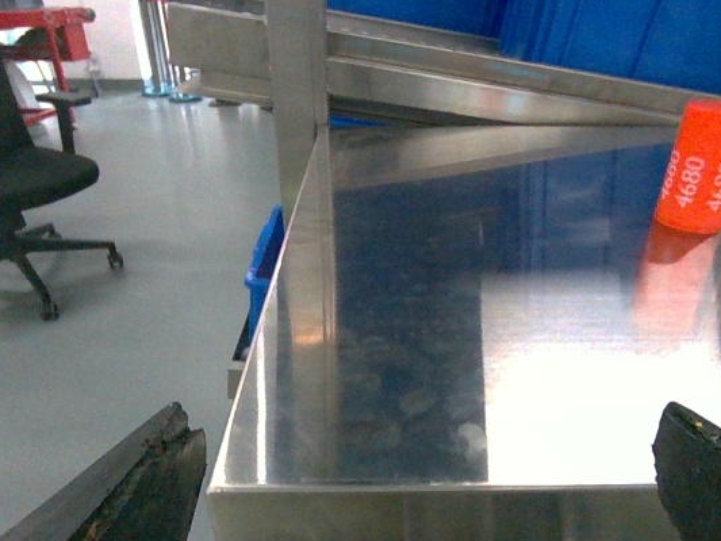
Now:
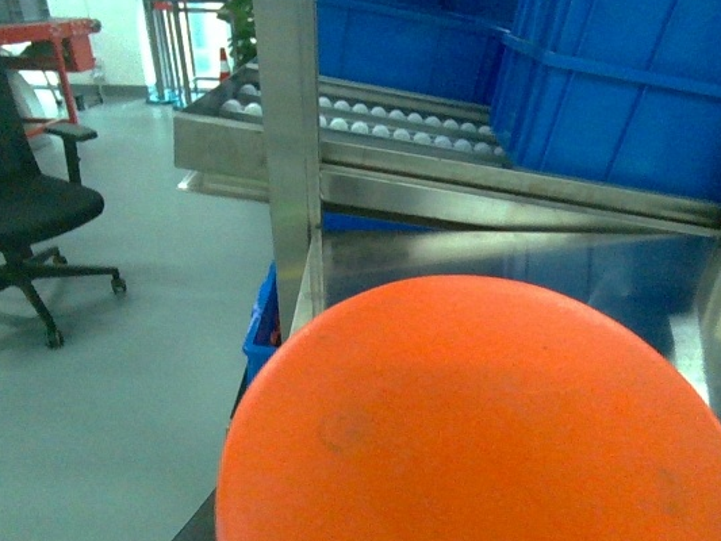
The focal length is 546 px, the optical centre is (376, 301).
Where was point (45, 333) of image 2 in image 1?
[39, 306]
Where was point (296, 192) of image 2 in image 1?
[302, 82]
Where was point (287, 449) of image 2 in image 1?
moved
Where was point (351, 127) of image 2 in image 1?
hidden
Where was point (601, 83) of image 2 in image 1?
out of view
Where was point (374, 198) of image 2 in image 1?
[384, 90]
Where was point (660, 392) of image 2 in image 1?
moved
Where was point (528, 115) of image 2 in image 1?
[546, 10]
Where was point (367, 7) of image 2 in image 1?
out of view
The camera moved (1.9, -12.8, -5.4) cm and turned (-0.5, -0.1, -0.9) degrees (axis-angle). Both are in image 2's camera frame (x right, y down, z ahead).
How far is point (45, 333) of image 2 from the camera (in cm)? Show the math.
Match in image 1: (39, 306)
Lens distortion: small
Without the rotation = (39, 306) rotated by (0.5, 0.1, 0.9) degrees = (40, 296)
Parallax in y = 296 - 333 = -37 px
Pixels from centre = 296 - 301 = -5 px
Depth = (focal length * move down - pixels from centre * move ahead) / parallax = (546 * (-12.8) - (-5) * (-5.4)) / (-37) = (-6988.8 - 27) / (-37) = -7015.8 / (-37) = 189.6 cm
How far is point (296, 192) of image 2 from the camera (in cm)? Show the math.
Match in image 1: (302, 82)
Lens distortion: small
Without the rotation = (302, 82) rotated by (0.5, 0.1, 0.9) degrees = (306, 75)
Parallax in y = 75 - 192 = -117 px
Pixels from centre = 75 - 301 = -226 px
Depth = (focal length * move down - pixels from centre * move ahead) / parallax = (546 * (-12.8) - (-226) * (-5.4)) / (-117) = (-6988.8 - 1220.4) / (-117) = -8209.2 / (-117) = 70.2 cm
